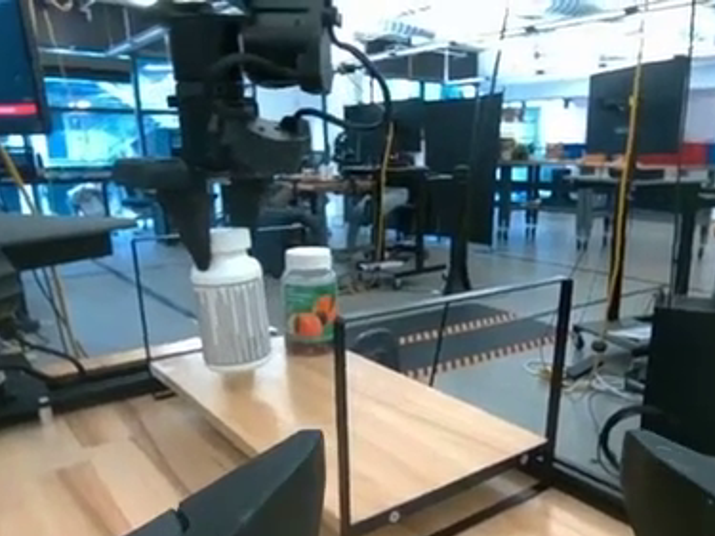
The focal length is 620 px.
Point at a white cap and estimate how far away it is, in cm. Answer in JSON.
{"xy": [309, 258], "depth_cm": 68.4}
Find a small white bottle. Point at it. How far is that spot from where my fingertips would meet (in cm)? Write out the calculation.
Where the fingertips would meet: at (482, 452), depth ≈ 10.9 cm
Small white bottle: at (229, 292), depth ≈ 56.7 cm
Ahead = object depth − fingertip depth = 56.7 − 10.9 = 45.8 cm
Right of the fingertips ≈ -18.7 cm
Down from the fingertips ≈ -6.8 cm
Total distance = √(ahead² + right² + down²) = √(45.8² + (-18.7)² + (-6.8)²) = 49.9 cm
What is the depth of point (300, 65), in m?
0.51
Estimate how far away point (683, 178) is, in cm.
293.2
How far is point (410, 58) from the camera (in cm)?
476.8
